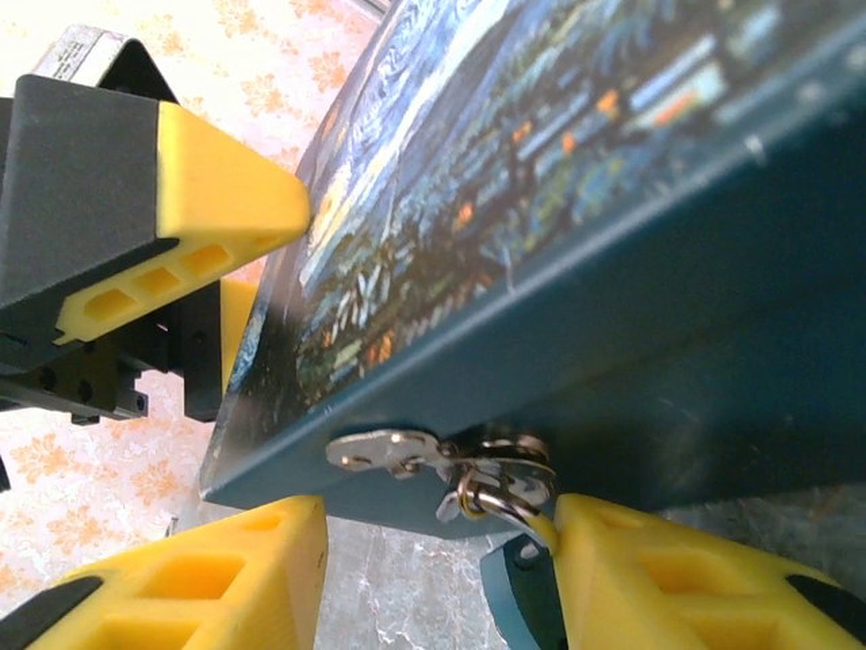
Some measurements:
**Question:** Discarding the one that sits higher in the picture, which of the padlock at (x=520, y=604) or the silver latch at (x=386, y=448) is kept?
**Answer:** the padlock

**Question:** If this camera image were flipped horizontally twice, which side of the silver latch at (x=386, y=448) would the padlock at (x=520, y=604) be on: right or left?
**Answer:** right

**Question:** To stop the silver latch at (x=386, y=448) from being pushed sideways into the padlock at (x=520, y=604), which side of the silver latch at (x=386, y=448) should a stopper go on, right or left, as the camera sees it?
**Answer:** right

**Question:** When handing tools across in bottom-to-top image order, which of the silver latch at (x=386, y=448) or the padlock at (x=520, y=604) passes over last?
**Answer:** the silver latch

